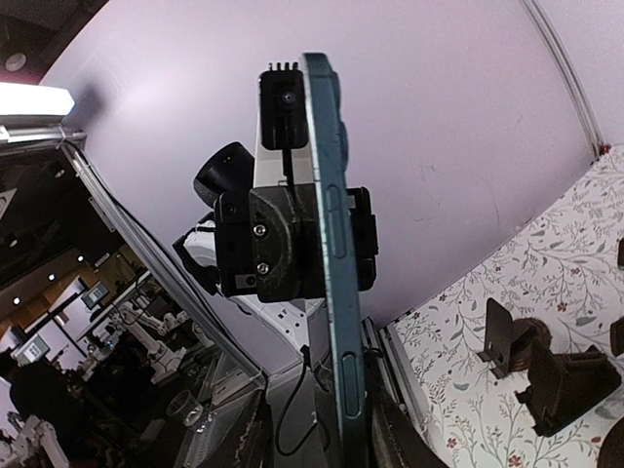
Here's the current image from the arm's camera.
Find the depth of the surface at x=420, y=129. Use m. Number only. 0.618
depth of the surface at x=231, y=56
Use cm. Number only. 56.9
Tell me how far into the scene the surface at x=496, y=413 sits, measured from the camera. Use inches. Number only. 13.1
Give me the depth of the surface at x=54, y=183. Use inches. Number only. 124.7
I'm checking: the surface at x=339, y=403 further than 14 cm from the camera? no
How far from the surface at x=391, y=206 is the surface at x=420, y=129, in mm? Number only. 168
